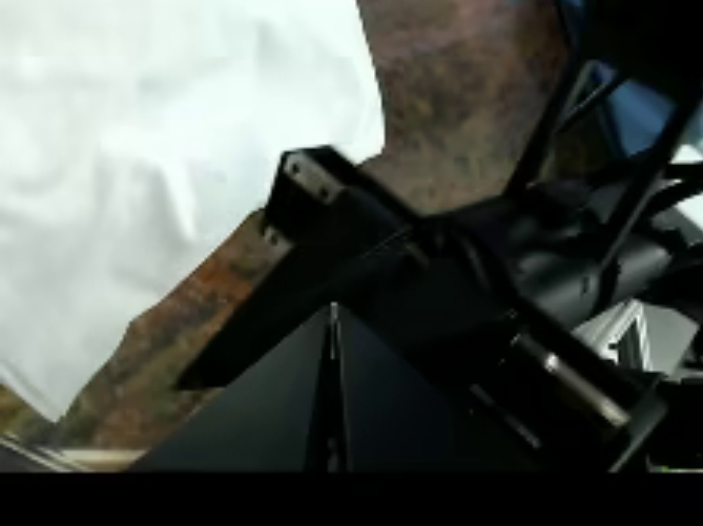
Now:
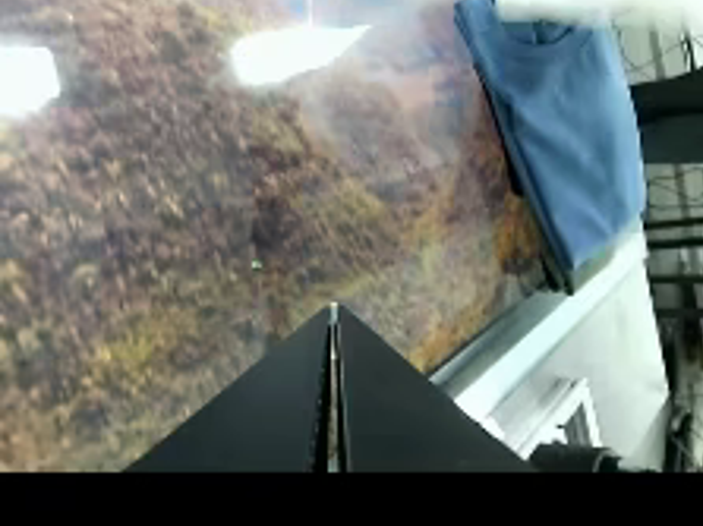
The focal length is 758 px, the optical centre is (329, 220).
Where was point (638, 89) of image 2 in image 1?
out of view
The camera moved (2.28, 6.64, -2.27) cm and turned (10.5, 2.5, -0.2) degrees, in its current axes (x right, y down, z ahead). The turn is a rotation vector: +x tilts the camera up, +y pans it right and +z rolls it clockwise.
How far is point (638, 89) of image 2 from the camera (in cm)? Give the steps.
Same point in image 1: out of view, so can't triangulate
Depth ≈ 219.3 cm
